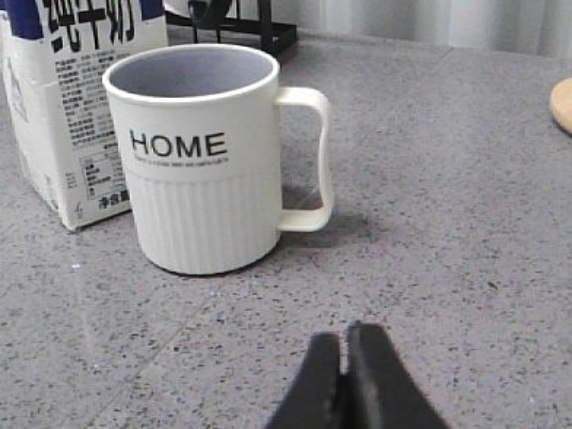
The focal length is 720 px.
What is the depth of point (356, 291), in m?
0.351
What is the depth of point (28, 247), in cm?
38.5
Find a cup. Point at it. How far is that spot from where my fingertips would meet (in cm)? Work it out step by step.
Where the fingertips would meet: at (354, 383), depth ≈ 11.7 cm
Cup: at (191, 107), depth ≈ 31.2 cm
Forward = object depth − fingertip depth = 31.2 − 11.7 = 19.5 cm
Right of the fingertips ≈ -6.5 cm
Down from the fingertips ≈ -6.6 cm
Total distance = √(forward² + right² + down²) = √(19.5² + (-6.5)² + (-6.6)²) = 21.6 cm
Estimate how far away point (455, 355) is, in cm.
31.1
